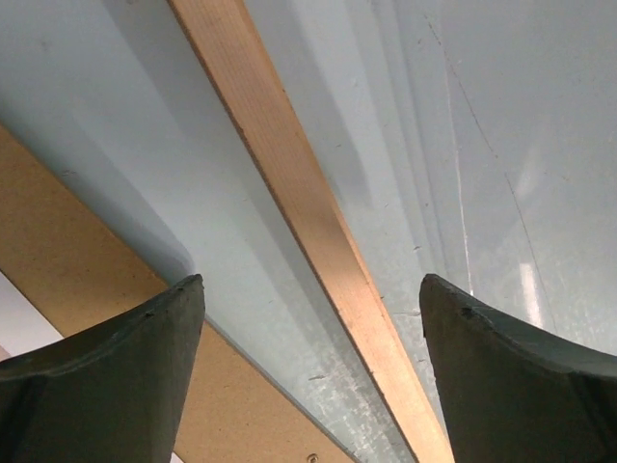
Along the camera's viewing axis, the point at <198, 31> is 12.5 cm out.
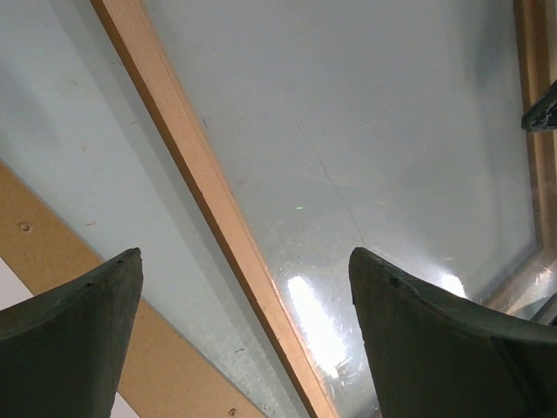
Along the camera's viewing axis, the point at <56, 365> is 7.9 cm out.
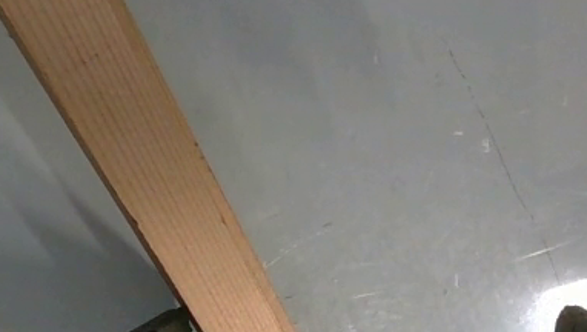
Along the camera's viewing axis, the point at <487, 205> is 19.0 cm out.
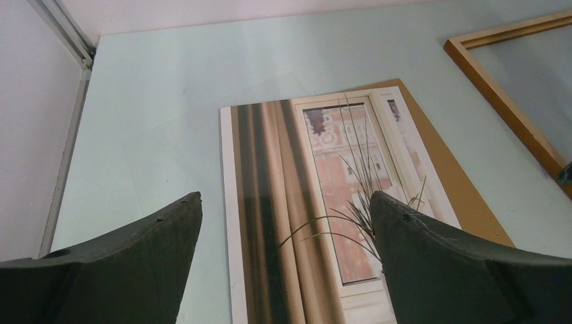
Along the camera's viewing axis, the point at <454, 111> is 47.1 cm out.
